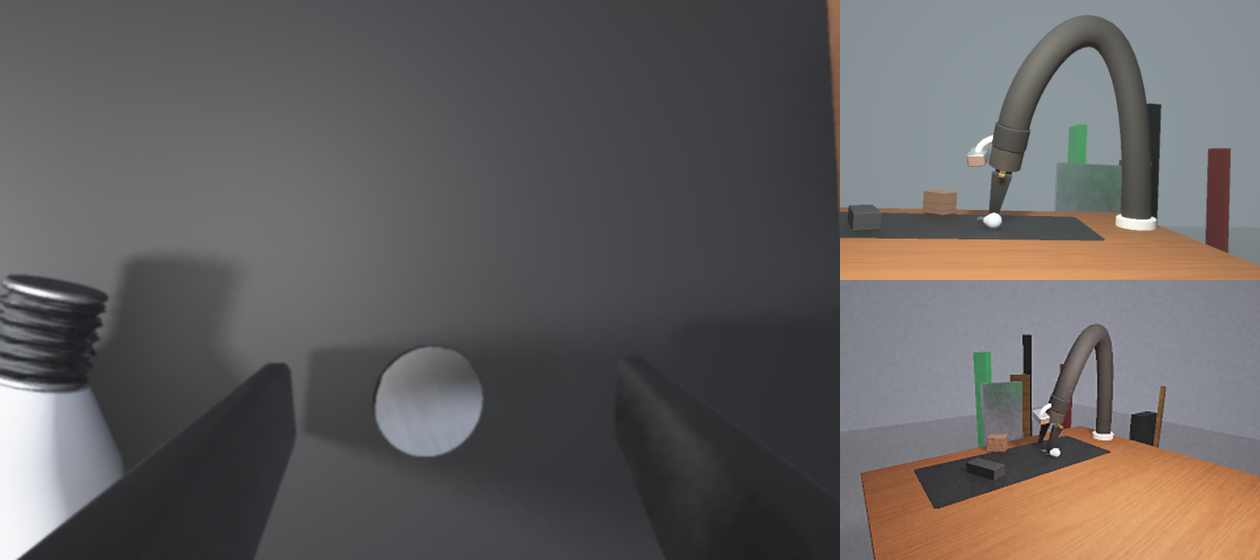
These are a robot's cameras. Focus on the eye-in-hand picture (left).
Operator: Give me the side offset to the coin seen at 427,401, measured from the fingertips.
Robot: 0.2 inches to the left.
Operator: How much more forward travel do the fingers need to be level with the coin seen at 427,401?
Robot: Around 0.4 inches.
